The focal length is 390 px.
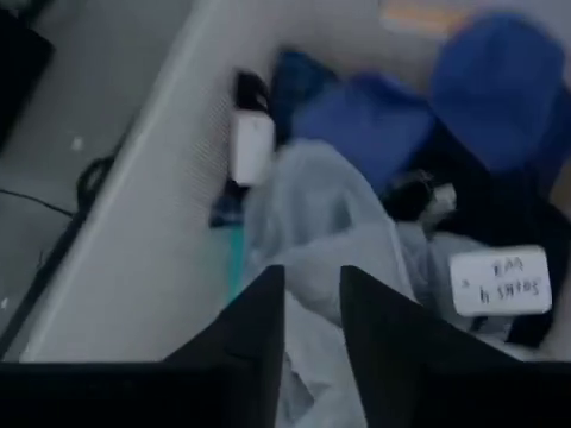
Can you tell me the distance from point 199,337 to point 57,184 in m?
1.751

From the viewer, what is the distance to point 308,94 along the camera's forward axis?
1.043 ft

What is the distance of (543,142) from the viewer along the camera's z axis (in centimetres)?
26.3

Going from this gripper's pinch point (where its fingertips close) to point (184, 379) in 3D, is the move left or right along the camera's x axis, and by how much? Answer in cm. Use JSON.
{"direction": "left", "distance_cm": 1.7}

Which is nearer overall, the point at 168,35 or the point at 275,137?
the point at 275,137

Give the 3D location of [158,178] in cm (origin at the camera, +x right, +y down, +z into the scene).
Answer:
(-10.0, -2.8, 30.4)

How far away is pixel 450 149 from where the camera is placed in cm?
26.8

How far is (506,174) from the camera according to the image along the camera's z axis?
264 millimetres

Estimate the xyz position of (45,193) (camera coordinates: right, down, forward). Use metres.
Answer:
(-0.987, -0.086, 1.558)

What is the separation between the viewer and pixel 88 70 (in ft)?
5.417

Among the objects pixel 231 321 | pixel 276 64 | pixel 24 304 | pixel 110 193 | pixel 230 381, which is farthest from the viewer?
pixel 24 304

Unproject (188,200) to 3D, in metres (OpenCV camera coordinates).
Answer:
(-0.086, -0.012, 0.341)

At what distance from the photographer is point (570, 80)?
22.6 cm

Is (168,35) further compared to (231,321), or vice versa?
(168,35)

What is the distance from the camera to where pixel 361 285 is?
90 mm

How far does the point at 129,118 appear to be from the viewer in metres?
1.531

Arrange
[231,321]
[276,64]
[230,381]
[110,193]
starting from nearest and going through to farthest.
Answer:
[230,381], [231,321], [110,193], [276,64]

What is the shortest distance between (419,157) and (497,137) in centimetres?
5.6

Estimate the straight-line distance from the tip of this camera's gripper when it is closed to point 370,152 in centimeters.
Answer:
16.4

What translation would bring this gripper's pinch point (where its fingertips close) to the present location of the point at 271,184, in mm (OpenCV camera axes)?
(-18, -41, 162)

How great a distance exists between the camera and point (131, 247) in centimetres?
30.7

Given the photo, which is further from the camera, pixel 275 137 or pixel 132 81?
pixel 132 81

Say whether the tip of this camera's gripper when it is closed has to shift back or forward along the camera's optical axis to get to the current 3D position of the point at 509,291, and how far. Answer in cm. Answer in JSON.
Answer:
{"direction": "forward", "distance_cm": 9.7}

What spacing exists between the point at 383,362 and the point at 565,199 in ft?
0.905

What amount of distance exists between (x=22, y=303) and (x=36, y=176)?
0.524m

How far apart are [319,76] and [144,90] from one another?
4.625 ft

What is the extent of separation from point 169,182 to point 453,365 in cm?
28.9
